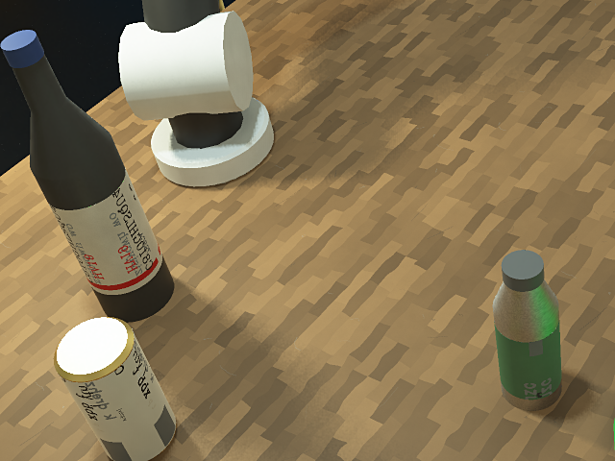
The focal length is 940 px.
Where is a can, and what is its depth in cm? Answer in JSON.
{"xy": [115, 389], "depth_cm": 73.2}
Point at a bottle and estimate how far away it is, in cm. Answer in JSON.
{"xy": [528, 333], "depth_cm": 69.4}
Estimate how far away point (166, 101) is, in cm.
100.4
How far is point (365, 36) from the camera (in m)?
1.228
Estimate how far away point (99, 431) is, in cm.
76.8
